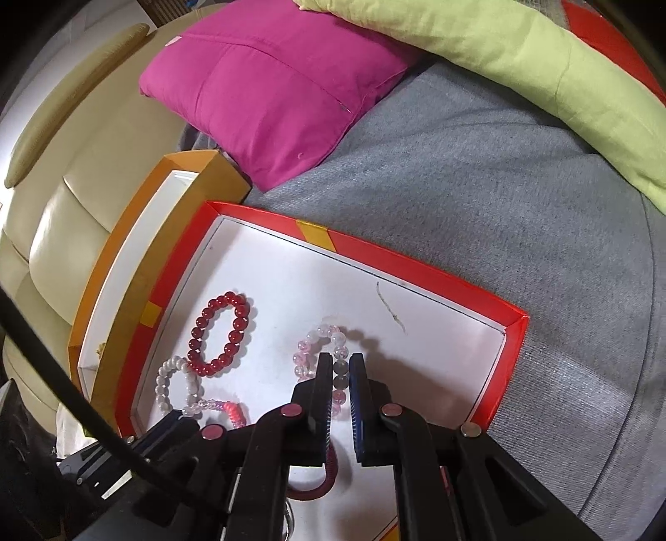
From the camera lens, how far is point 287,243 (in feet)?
0.598

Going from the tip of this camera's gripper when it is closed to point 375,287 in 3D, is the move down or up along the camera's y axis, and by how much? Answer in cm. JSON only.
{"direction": "up", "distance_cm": 4.0}

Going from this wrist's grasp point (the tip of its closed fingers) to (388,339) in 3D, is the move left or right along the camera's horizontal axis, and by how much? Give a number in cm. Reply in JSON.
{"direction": "right", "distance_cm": 2.6}

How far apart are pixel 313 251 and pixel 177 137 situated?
0.376m

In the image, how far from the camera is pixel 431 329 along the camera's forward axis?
0.412 ft

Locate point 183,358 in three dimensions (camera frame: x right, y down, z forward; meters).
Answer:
(-0.129, 0.055, 0.183)

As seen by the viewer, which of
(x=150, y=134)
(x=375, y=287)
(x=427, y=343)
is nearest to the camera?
(x=427, y=343)

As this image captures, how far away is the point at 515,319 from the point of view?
0.092 meters

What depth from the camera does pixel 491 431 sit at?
0.326 feet

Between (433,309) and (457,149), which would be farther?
(457,149)

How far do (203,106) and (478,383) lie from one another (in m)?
0.348

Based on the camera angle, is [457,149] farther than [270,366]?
Yes

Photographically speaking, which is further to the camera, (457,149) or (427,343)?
(457,149)

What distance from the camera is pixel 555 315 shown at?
0.108 meters

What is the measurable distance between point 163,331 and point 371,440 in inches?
9.18

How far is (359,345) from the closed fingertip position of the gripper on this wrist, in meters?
0.015

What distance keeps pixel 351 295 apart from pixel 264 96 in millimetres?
213

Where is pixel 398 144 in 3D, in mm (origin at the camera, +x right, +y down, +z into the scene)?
(53, -128, 189)

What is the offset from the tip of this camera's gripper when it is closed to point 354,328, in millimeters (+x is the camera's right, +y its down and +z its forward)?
(8, -17, 12)

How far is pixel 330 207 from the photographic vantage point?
189 millimetres

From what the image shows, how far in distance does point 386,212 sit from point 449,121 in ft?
0.429

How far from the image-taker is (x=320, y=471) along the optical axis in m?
0.115

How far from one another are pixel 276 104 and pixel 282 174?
76 mm

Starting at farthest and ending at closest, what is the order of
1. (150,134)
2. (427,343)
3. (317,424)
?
(150,134)
(427,343)
(317,424)

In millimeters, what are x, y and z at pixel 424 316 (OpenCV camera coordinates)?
(46, 12, 129)

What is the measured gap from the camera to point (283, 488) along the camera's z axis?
5.0 centimetres

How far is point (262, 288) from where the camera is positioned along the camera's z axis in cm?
17.6
